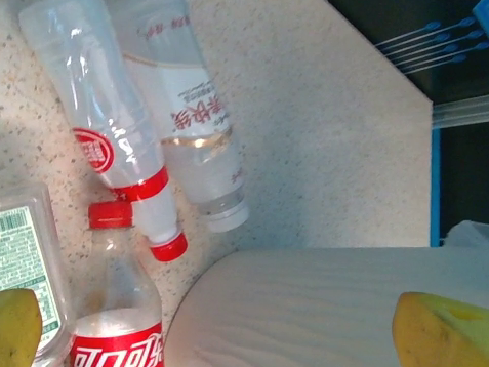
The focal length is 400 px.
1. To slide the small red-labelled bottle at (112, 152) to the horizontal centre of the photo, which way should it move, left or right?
right
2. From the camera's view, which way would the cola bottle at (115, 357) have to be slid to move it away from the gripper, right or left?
left
